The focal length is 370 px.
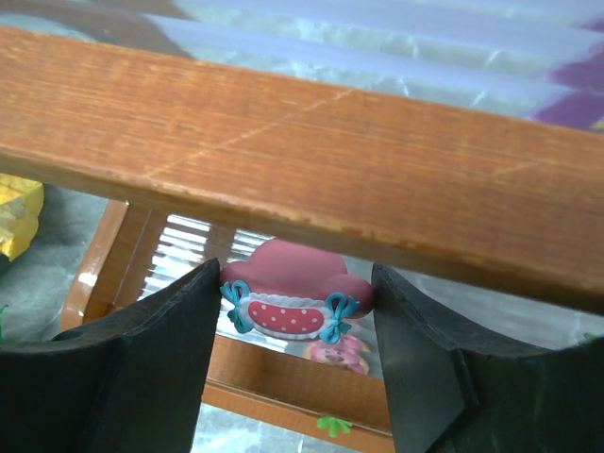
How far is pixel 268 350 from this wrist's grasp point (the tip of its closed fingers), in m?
0.044

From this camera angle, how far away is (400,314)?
3.96 inches

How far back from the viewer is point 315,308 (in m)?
0.122

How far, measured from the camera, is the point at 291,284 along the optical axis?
0.125m

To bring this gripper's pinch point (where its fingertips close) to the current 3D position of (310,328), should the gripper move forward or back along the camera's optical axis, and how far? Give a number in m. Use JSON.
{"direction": "back", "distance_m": 0.025}

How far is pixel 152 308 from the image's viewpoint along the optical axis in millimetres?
95

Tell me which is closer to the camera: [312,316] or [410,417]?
[410,417]

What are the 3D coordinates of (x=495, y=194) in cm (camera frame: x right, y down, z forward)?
(2.1, -0.3, 4.1)

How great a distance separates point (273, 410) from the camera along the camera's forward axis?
278 mm

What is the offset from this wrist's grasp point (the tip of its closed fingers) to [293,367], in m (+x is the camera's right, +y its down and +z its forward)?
(-0.002, 0.044, 0.013)

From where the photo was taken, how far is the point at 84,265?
0.166m

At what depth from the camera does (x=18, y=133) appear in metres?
0.047

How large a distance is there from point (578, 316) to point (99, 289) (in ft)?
1.169

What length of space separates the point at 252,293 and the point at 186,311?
0.082 feet

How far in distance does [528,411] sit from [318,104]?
0.158ft

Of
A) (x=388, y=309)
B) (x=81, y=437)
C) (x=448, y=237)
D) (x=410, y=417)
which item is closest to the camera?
(x=448, y=237)

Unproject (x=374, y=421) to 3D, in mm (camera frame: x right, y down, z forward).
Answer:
(27, 83, 155)

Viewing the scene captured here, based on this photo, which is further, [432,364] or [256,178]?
[432,364]

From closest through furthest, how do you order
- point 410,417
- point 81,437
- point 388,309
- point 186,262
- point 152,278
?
1. point 81,437
2. point 410,417
3. point 388,309
4. point 152,278
5. point 186,262

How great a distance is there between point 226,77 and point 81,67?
0.020 m

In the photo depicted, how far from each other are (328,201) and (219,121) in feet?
0.057

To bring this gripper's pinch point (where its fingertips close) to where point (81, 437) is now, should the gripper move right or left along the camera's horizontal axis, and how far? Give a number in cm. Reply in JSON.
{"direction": "left", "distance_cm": 3.4}

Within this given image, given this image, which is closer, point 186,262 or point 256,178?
point 256,178

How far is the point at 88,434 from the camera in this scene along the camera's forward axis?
0.214ft

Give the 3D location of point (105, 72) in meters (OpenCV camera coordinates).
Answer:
(-0.027, -0.020, 0.049)

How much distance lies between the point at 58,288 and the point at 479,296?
38.4 centimetres

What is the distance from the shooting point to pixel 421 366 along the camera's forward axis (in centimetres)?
8.2
